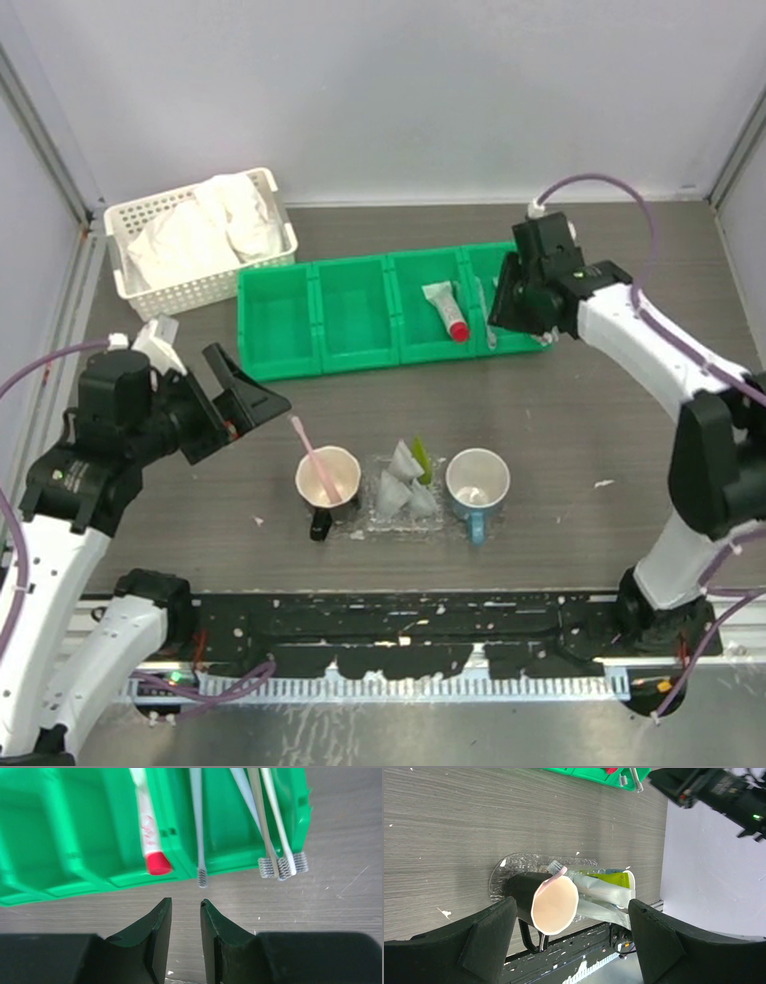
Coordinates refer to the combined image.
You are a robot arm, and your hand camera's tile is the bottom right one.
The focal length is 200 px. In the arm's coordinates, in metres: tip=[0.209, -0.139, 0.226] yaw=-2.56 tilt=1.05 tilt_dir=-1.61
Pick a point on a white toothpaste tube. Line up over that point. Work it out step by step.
White toothpaste tube: pixel (600, 891)
Spot straight below the gripper: (473, 880)
Error right in the image: about 0.152 m
Error up in the image: about -0.021 m
Image right, in the arm's axes = (cos(yaw), sin(yaw)) = (cos(-2.56), sin(-2.56)) = (-0.836, -0.549)
Image up, in the arm's axes = (-sin(yaw), cos(yaw)) = (0.549, -0.836)
Move = error right * image right + error up * image up = 0.152 * (-0.836, -0.549) + (-0.021) * (0.549, -0.836) = (-0.139, -0.066) m
New position = tip + move = (0.209, -0.139) + (-0.139, -0.066) = (0.070, -0.205) m
Length of the move = sqrt((-0.139)^2 + (-0.066)^2) = 0.154 m
Already lined up (within 0.02 m)? 0.154 >= 0.02, so no
